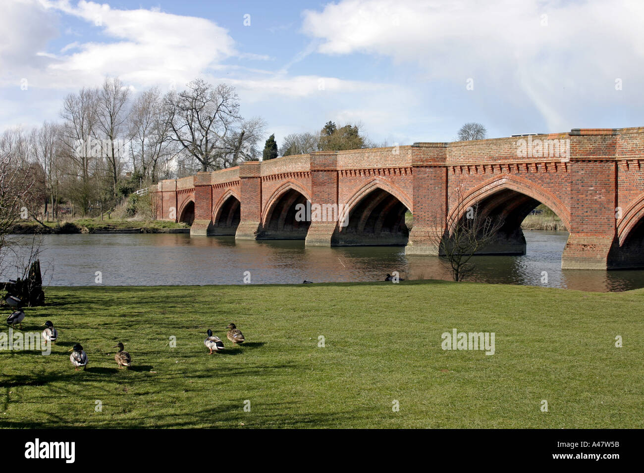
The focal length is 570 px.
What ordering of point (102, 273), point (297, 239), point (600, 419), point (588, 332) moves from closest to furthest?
point (600, 419) < point (588, 332) < point (102, 273) < point (297, 239)

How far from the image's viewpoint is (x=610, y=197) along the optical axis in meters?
20.9

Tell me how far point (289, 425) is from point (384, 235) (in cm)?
3108

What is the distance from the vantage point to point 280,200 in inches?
1615

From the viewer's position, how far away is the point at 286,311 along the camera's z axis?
10125 millimetres

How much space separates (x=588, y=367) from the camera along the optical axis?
22.3 feet

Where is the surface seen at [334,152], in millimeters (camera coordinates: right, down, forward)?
(734, -5111, 34688)

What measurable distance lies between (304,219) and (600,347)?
116ft

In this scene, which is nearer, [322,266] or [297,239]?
[322,266]

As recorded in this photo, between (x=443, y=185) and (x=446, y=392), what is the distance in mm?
22137

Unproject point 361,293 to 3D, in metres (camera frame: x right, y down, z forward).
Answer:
(0.87, 1.25, 12.62)

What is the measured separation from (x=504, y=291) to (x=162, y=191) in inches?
2153

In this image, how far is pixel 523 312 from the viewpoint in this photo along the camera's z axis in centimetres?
1036

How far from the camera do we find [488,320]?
31.6 ft

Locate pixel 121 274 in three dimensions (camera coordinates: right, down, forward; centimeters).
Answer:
(-729, 140, 2086)

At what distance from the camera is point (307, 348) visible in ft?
24.7

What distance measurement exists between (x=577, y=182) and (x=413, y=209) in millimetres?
8278

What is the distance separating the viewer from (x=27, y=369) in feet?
20.5

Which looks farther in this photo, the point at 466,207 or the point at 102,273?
the point at 466,207

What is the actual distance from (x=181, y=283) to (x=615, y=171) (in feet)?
52.1

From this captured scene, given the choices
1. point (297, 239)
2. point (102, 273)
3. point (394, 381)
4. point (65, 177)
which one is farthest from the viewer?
point (65, 177)

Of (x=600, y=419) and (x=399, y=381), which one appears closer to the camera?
(x=600, y=419)

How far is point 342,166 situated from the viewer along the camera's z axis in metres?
33.2
